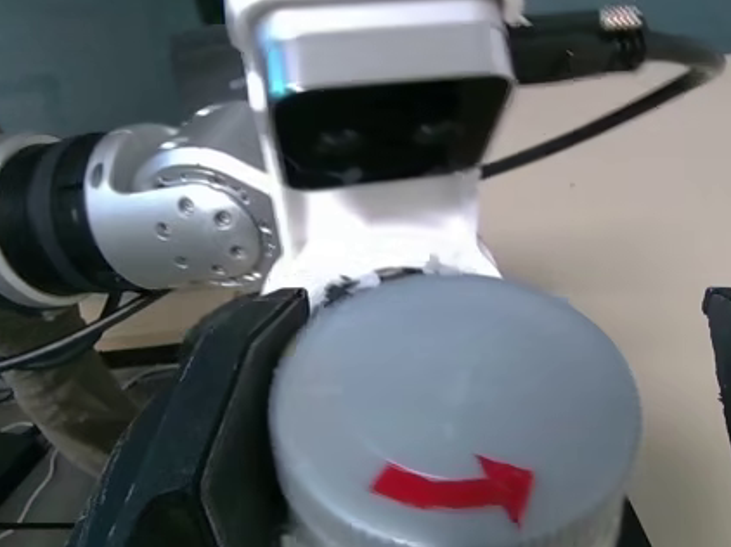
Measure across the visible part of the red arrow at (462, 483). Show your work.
Actual size ≈ 2.0 cm
Edge pixels: (382, 471), (531, 495)
Size in pixels = sqrt((531 - 382)^2 + (495 - 471)^2) = 151 px
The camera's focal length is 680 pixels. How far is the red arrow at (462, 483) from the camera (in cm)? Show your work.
Depth = focal length * actual size / size in pixels = 680 * 2.0 / 151 = 9.0 cm
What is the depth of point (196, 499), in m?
0.07
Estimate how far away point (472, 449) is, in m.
0.10
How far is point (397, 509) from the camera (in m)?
0.09
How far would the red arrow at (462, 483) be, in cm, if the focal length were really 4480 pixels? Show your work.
Depth = focal length * actual size / size in pixels = 4480 * 2.0 / 151 = 59.3 cm
